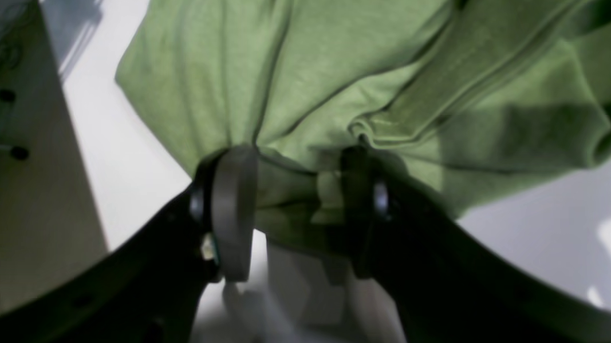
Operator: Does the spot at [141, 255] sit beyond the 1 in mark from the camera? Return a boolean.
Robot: True
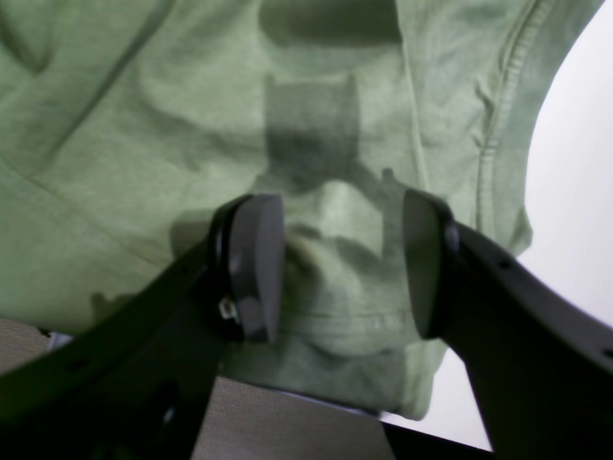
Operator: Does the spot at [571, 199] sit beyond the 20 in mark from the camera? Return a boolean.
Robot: False
